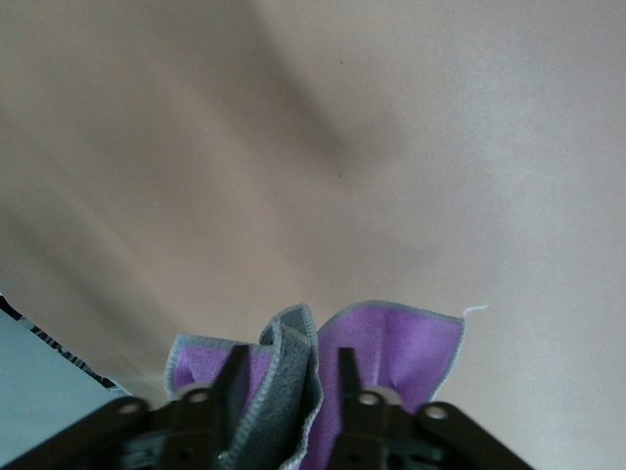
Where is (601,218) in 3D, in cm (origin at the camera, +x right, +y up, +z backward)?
(28.3, 2.0, -37.4)

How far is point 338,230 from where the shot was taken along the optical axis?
0.439 m

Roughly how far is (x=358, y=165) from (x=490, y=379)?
0.401 meters

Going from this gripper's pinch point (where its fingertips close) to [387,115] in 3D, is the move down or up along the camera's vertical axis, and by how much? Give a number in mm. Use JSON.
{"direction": "up", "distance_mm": 176}

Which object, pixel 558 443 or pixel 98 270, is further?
pixel 558 443

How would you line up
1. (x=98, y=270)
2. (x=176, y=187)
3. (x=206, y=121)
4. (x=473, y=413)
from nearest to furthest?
(x=206, y=121) < (x=176, y=187) < (x=98, y=270) < (x=473, y=413)

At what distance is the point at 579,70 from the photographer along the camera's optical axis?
29.8 cm

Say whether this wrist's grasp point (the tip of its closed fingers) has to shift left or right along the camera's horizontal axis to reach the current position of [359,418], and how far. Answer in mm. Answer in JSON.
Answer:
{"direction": "right", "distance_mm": 23}

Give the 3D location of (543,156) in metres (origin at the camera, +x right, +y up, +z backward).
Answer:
(0.209, 0.076, -0.345)

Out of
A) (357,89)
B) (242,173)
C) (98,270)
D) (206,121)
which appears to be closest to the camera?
(357,89)

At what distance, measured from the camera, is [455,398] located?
0.608 meters

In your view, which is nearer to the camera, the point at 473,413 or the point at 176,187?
the point at 176,187

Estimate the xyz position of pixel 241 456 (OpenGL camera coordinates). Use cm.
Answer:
(-2.5, -7.4, -12.8)

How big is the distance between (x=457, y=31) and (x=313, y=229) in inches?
9.49

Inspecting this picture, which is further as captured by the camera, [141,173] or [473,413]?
[473,413]

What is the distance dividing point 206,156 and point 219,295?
0.732 ft

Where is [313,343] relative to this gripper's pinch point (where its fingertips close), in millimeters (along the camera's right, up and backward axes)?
(9, 16, -3)

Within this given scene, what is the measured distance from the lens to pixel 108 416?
0.106 metres

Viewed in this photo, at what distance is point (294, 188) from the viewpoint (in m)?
0.413

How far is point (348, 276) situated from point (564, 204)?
247 millimetres

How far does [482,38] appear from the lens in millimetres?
296

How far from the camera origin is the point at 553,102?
316 millimetres

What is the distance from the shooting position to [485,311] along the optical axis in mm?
480

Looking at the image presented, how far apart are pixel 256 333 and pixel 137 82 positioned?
1.250 feet

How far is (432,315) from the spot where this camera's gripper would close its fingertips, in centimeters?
8.7

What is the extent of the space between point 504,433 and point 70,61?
0.814m

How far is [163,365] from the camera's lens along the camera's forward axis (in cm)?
70.6
